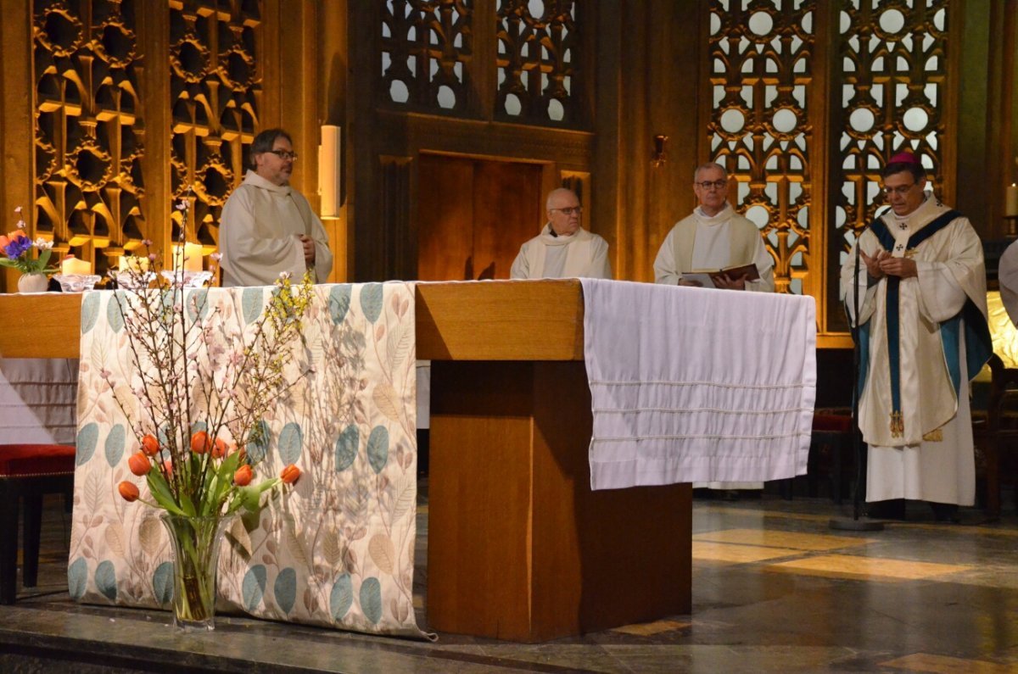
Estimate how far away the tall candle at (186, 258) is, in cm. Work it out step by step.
Edge pixels: (172, 256), (203, 256)
True size ~ 14.2 cm
Size in the image = 203 - 172 = 31 px
Focal length ~ 2710 px
Distance = focal length * true size / size in the image = 2710 * 14.2 / 31 = 1241.4 cm
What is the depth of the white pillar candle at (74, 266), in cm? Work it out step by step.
Edge pixels: (60, 264), (91, 265)
True size ~ 12.5 cm
Size in the image = sqrt((91 - 60)**2 + (265 - 264)**2) = 31 px
Distance = focal length * true size / size in the image = 2710 * 12.5 / 31 = 1092.7 cm
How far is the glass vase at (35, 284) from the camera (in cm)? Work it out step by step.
Edge pixels: (17, 284), (48, 282)
True size ~ 11.3 cm
Size in the image = sqrt((48 - 17)**2 + (284 - 282)**2) = 31 px
Distance = focal length * true size / size in the image = 2710 * 11.3 / 31 = 987.8 cm
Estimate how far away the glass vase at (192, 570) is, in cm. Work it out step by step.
Edge pixels: (195, 517), (186, 628)
True size ~ 30.2 cm
Size in the image = sqrt((195 - 186)**2 + (628 - 517)**2) = 111 px
Distance = focal length * true size / size in the image = 2710 * 30.2 / 111 = 737.3 cm
